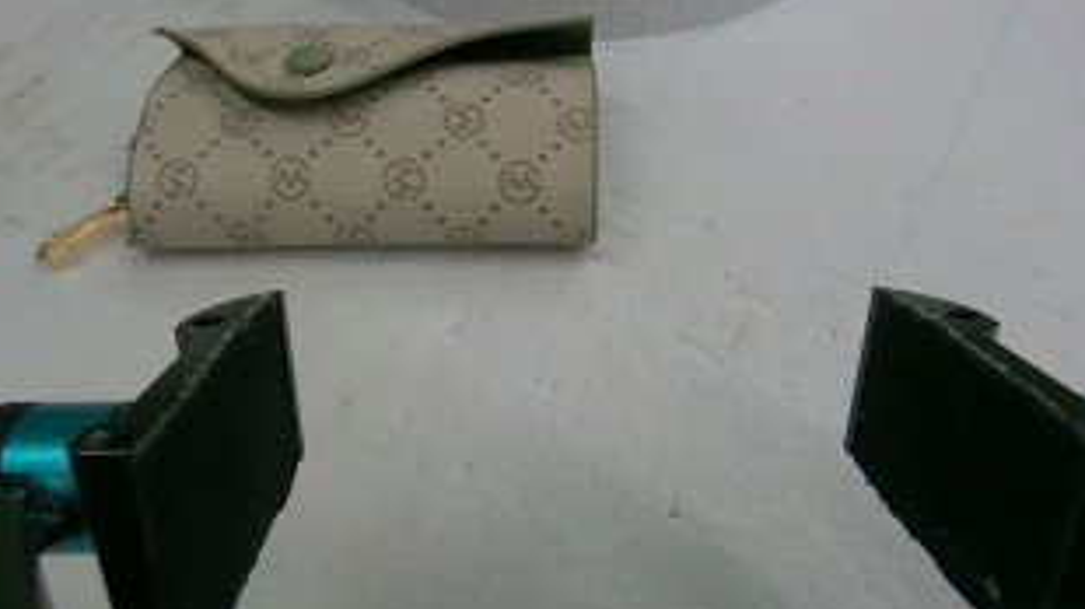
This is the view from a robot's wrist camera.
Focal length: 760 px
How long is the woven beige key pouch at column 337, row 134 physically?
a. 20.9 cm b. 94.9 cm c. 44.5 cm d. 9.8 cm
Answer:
d
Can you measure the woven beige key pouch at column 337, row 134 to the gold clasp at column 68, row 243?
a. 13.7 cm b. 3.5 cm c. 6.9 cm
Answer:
c
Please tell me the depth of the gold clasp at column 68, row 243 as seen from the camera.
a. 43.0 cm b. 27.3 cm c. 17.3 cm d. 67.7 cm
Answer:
c
